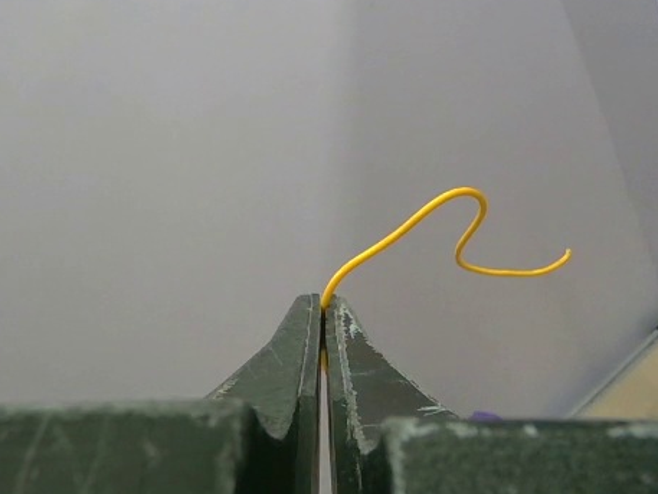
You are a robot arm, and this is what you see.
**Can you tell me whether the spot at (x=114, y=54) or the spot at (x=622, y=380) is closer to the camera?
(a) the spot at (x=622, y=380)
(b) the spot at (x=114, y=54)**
b

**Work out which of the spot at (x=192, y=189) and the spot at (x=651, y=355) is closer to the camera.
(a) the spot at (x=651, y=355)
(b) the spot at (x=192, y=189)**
b

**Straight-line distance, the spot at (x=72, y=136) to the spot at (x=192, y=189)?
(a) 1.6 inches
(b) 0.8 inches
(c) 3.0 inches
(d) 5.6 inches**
d

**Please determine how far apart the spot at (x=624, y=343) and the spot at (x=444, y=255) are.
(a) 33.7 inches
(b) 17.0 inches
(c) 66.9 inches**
b

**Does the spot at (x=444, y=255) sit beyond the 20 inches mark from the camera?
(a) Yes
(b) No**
a

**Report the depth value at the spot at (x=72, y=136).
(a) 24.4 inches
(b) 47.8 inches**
a

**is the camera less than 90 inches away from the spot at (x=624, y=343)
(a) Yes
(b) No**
a

